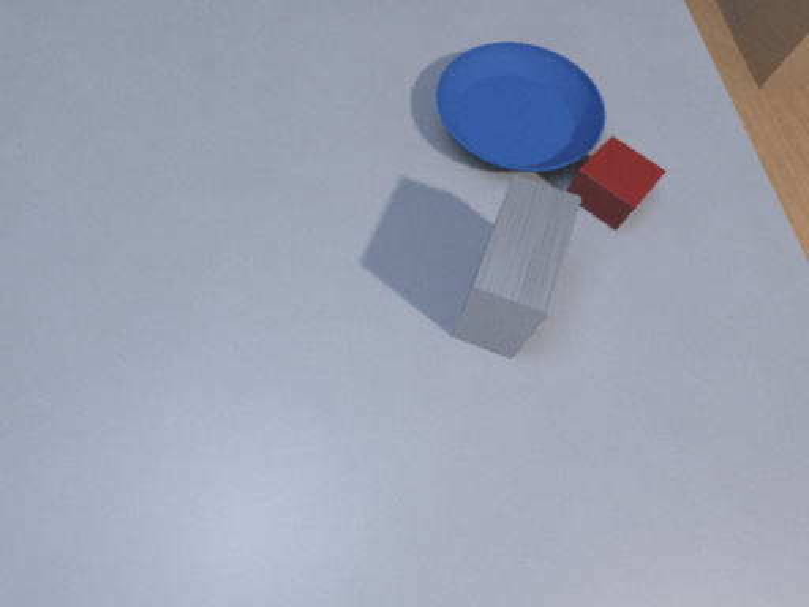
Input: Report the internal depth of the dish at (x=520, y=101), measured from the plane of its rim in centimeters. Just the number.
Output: 1.7
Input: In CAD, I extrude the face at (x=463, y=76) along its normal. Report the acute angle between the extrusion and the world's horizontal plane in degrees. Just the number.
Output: 50
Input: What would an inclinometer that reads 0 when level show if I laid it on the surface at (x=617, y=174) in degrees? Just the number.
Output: 0
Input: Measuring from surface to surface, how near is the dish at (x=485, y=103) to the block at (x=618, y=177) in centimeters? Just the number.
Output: 0.5
